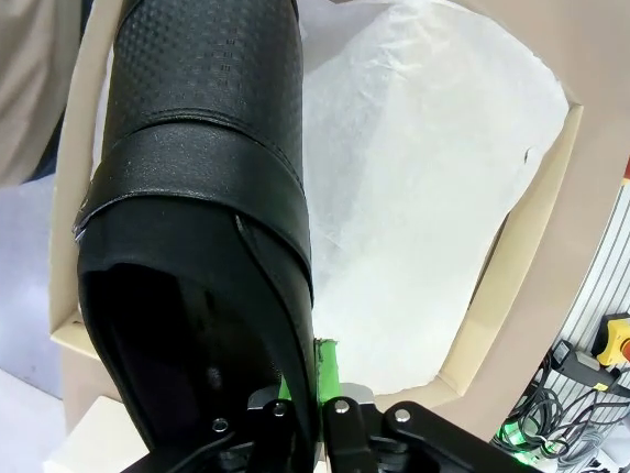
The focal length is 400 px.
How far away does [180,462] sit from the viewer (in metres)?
0.083

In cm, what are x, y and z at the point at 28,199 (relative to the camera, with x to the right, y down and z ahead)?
(-115.1, -14.9, 131.2)

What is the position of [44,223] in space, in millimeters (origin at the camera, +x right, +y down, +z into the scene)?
(-1081, -52, 1347)

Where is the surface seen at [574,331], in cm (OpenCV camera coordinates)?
(46.3, 16.9, 59.6)

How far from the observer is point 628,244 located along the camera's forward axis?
54.5 centimetres

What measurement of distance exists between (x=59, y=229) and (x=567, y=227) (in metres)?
0.501

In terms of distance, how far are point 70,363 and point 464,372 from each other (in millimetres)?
478

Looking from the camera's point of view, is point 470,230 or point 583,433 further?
point 583,433

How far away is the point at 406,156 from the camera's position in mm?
262

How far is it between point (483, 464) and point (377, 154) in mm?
201

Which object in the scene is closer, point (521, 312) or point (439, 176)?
point (439, 176)

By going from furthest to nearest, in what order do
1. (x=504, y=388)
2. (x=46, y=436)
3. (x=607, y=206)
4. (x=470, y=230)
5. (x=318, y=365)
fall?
(x=46, y=436) > (x=504, y=388) > (x=607, y=206) > (x=470, y=230) > (x=318, y=365)

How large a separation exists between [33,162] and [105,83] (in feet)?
1.008

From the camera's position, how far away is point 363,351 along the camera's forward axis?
0.326 m

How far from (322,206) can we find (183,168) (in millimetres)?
174

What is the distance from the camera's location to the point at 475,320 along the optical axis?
40.7cm

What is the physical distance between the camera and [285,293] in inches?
3.65

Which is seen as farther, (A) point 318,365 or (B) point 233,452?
(A) point 318,365

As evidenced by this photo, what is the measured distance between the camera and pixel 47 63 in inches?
14.46

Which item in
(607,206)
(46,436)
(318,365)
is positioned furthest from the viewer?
(46,436)

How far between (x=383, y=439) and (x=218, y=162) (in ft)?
0.266

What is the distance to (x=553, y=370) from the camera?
23.50 inches

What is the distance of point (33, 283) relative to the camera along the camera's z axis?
4.689 feet
